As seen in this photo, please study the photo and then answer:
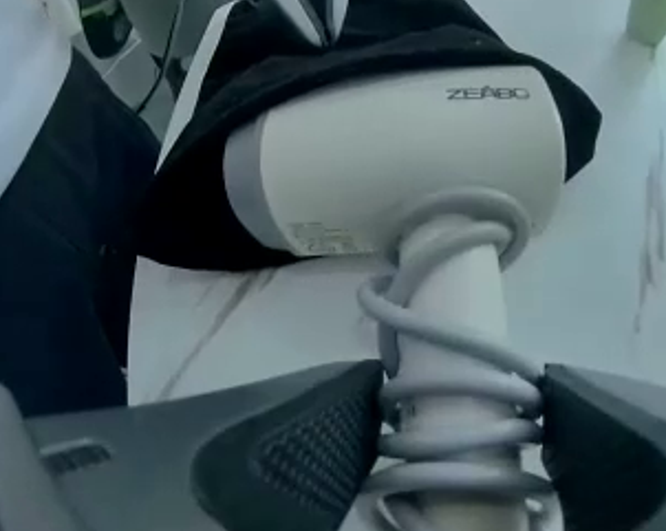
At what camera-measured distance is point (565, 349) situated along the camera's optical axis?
0.115m

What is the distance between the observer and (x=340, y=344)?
14.5cm

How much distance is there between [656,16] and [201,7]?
2.940 feet

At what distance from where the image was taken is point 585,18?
0.216 metres

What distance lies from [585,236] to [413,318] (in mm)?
112

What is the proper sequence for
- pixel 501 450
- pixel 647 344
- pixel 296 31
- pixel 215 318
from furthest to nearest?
1. pixel 296 31
2. pixel 215 318
3. pixel 647 344
4. pixel 501 450

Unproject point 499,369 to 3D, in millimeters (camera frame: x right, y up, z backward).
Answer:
(41, -29, -80)

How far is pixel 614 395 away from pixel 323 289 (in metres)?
0.122

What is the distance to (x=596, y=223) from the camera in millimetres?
132

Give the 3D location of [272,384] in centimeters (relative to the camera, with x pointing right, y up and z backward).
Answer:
(-1.5, -2.9, -8.5)

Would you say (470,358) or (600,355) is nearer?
(470,358)

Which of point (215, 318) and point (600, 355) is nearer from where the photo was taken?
point (600, 355)

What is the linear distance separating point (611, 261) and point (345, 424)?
139mm

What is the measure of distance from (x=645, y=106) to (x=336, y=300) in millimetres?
256

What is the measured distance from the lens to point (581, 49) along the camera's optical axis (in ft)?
0.637

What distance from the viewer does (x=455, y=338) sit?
8.3 cm

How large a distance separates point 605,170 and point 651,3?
0.223 metres

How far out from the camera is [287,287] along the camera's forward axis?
0.536 ft

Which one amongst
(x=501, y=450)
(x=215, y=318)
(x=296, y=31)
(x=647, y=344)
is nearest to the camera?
(x=501, y=450)

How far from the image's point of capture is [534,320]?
12.4cm

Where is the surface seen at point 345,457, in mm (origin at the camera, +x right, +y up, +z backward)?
(0, -50, -87)

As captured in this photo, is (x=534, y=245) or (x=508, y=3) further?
(x=508, y=3)

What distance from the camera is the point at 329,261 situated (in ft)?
0.535
